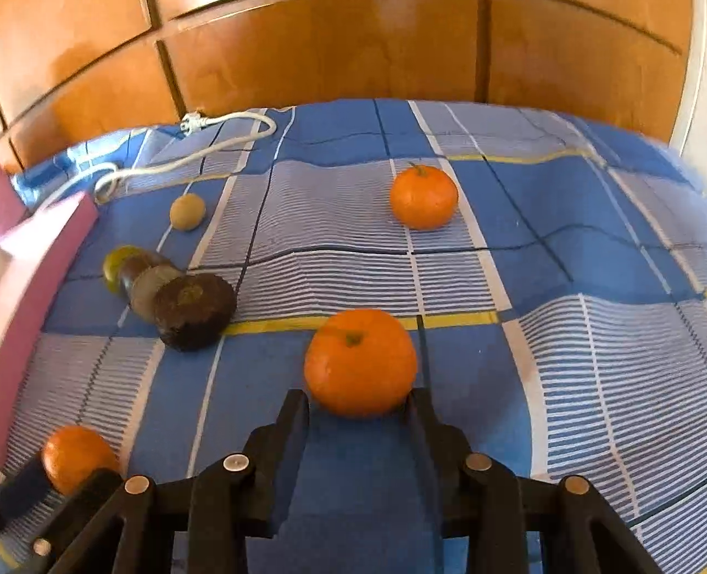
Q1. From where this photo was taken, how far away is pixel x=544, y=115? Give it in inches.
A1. Around 12.4 in

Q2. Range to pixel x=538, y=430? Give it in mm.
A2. Around 99 mm

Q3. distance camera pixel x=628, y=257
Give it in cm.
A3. Around 16.2 cm

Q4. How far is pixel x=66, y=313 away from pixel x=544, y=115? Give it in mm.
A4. Around 504 mm

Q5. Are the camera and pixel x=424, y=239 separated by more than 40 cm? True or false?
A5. False

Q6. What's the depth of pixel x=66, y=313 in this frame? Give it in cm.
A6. Around 17.6 cm

